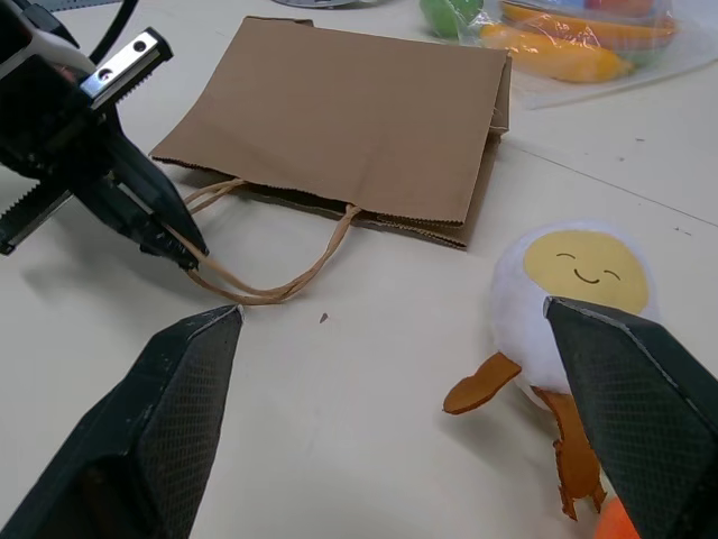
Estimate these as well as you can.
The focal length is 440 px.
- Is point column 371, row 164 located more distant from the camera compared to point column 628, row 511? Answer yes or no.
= yes
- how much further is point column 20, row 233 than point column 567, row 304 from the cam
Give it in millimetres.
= 110
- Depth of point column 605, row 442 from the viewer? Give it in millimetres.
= 80
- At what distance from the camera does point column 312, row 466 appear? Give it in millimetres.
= 156
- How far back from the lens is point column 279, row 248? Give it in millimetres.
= 241
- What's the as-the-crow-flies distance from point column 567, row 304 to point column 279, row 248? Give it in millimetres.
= 171
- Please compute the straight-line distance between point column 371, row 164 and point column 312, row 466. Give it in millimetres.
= 169
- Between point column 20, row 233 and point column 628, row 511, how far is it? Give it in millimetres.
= 248
